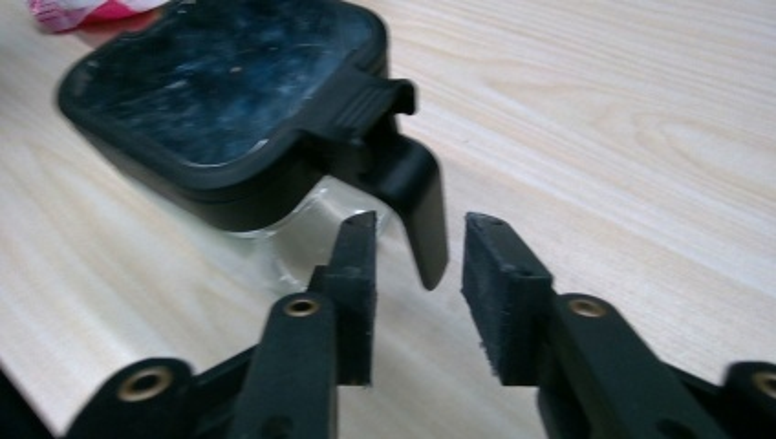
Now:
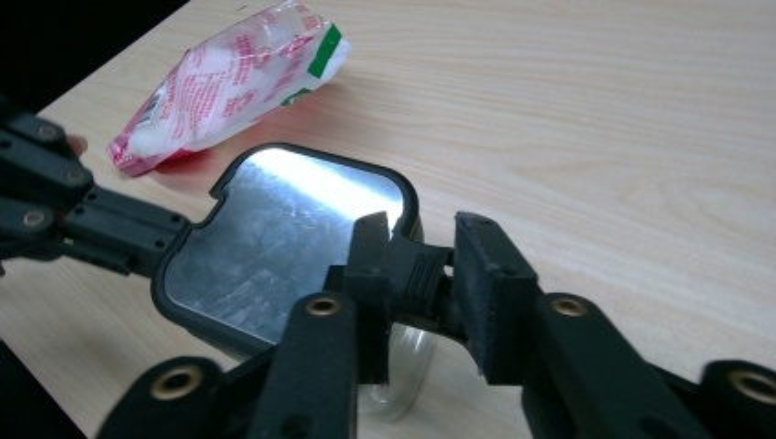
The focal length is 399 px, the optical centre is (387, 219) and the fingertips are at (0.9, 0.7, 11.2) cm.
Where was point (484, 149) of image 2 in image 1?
[458, 57]
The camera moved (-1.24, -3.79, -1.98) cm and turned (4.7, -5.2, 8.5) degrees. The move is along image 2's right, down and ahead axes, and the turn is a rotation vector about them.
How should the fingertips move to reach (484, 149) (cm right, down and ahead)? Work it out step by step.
Match in image 1: (458, 57)
Lens distortion: small
Without the rotation = (458, 57) rotated by (-4.7, 5.2, -8.5) degrees = (471, 80)
Parallax in y = 80 - 149 = -69 px
Pixels from centre = 80 - 219 = -139 px
Depth = (focal length × move down - pixels from centre × move ahead) / parallax = (399 × (-3.79) - (-139) × (-1.98)) / (-69) = (-1512.21 - 275.22) / (-69) = -1787.43 / (-69) = 25.9 cm
Right of the camera = (x - centre x) × depth / focal length = (484 - 387) × 25.9 / 399 = 6.3 cm
Down from the camera = (y - centre y) × depth / focal length = (149 - 219) × 25.9 / 399 = -4.5 cm
Offset = (right, down, depth) - fingertips = (6.3, -4.5, 25.9) - (0.9, 0.7, 11.2) = (5.4, -5.2, 14.7) cm
Between the fingers? no
